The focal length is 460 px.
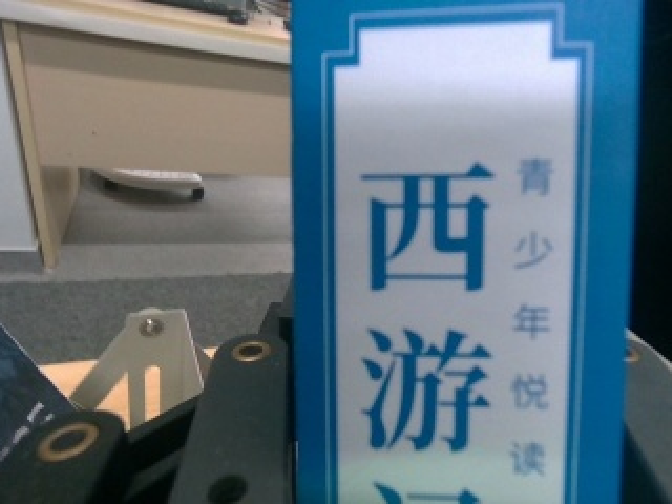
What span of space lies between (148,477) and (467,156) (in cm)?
6.5

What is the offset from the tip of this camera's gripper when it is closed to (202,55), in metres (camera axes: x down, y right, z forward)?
(-0.527, -0.366, 1.110)

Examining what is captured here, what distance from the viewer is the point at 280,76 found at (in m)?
1.31

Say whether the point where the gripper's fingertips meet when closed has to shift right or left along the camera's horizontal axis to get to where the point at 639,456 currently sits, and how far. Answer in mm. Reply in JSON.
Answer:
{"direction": "right", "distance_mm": 23}

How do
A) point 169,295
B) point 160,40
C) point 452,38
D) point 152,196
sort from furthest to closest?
point 152,196 → point 169,295 → point 160,40 → point 452,38

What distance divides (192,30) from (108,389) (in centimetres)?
117.3

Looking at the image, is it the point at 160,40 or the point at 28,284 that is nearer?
the point at 160,40

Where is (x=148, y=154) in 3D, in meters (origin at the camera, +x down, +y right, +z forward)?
(-0.280, -0.535, 1.333)

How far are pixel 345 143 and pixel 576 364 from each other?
0.04m

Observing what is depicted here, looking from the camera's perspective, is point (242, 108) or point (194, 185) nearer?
point (242, 108)

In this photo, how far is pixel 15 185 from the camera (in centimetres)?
125.2

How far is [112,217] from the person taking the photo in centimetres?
171.9

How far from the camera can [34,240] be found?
135.4 cm

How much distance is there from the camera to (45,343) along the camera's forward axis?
1171 millimetres

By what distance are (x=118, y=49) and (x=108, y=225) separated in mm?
704

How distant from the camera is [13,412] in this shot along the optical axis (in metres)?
0.16

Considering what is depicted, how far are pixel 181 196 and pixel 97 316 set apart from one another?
2.573 feet

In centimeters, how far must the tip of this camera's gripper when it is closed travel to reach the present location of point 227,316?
132.6

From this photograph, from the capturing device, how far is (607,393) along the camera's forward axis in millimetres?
54

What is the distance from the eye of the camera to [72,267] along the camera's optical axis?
4.717 ft

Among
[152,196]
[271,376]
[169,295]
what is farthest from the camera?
[152,196]

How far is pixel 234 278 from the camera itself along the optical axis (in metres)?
1.54

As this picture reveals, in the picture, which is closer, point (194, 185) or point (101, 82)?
point (101, 82)

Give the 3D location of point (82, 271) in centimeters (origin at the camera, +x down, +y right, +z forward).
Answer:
(6.1, -76.8, 142.8)

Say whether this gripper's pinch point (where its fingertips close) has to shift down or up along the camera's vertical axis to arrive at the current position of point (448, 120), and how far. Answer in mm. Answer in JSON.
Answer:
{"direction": "up", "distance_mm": 23}

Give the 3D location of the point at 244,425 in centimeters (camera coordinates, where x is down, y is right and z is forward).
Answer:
(2.5, -1.3, 6.6)

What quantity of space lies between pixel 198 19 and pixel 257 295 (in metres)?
0.81
